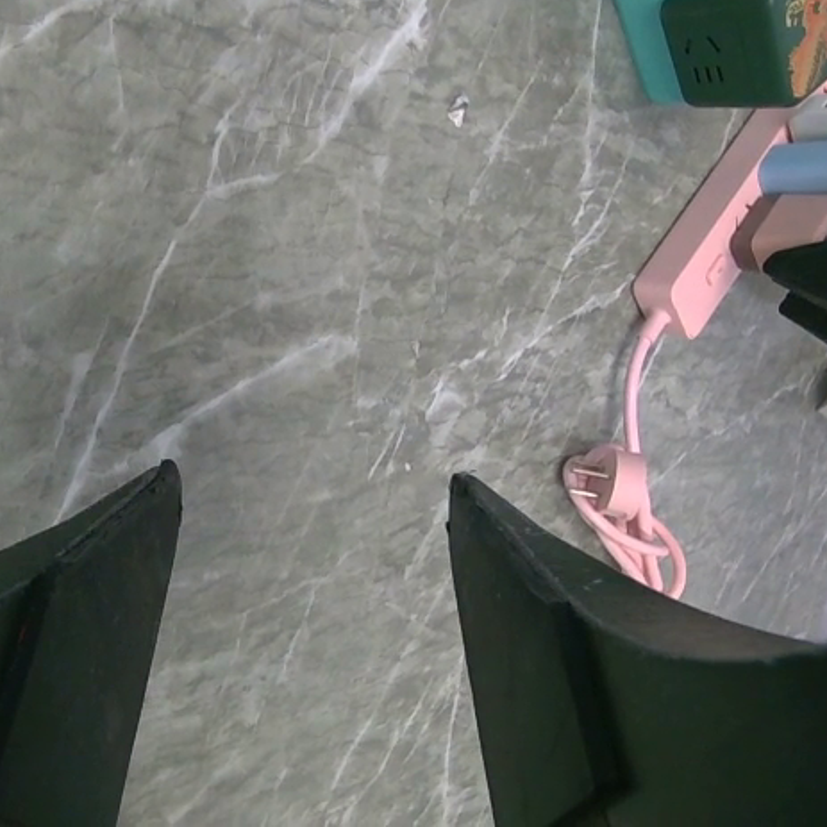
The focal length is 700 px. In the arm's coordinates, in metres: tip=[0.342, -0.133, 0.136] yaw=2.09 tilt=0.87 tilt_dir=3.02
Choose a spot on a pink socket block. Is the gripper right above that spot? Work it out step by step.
Pink socket block: pixel (686, 281)
Where the gripper would land: (125, 388)
Offset right in the image: about 0.302 m
Offset up in the image: about 0.034 m
Image right, in the arm's axes = (cos(yaw), sin(yaw)) = (cos(2.09), sin(2.09)) = (-0.496, 0.868)
Image up, in the arm's axes = (-sin(yaw), cos(yaw)) = (-0.868, -0.496)
Move = offset right * image right + offset up * image up = 0.302 * (-0.496, 0.868) + 0.034 * (-0.868, -0.496) = (-0.179, 0.245) m
Goal = tip + move = (0.342, -0.133) + (-0.179, 0.245) = (0.163, 0.112) m
Length of the move = sqrt((-0.179)^2 + 0.245^2) = 0.303 m
Lined up (within 0.02 m)? 0.303 >= 0.02, so no
